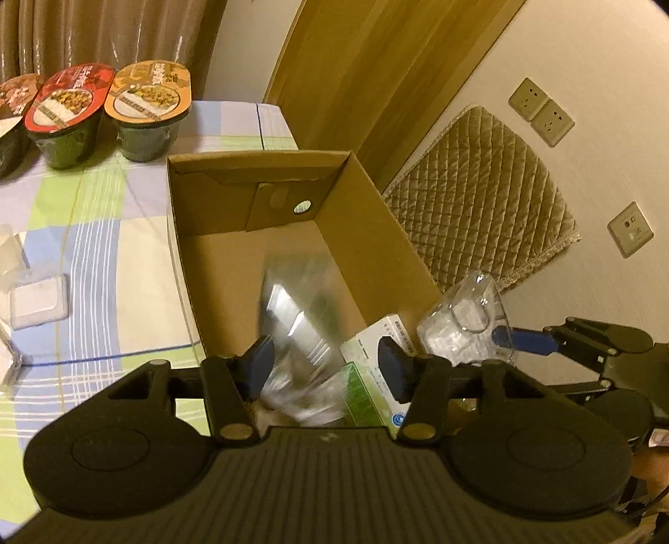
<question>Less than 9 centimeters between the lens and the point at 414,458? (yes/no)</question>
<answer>yes</answer>
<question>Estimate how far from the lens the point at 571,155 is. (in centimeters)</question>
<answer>Depth: 49.0 centimeters.</answer>
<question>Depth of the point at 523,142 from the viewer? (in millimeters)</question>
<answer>I'd say 556 millimeters.</answer>
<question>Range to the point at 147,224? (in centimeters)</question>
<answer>Maybe 33.3 centimeters.</answer>
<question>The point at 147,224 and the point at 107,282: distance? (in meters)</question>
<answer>About 0.090 meters apart.</answer>
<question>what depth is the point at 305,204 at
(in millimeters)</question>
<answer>406 millimeters from the camera.</answer>
